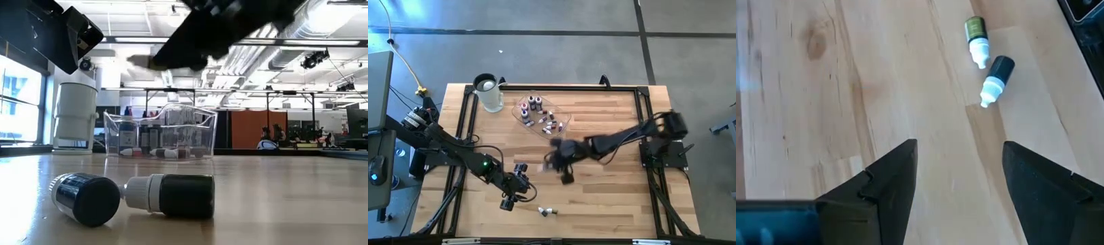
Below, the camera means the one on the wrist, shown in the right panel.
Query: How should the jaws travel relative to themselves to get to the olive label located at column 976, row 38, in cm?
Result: right: 2.0 cm, up: 4.0 cm and forward: 13.4 cm
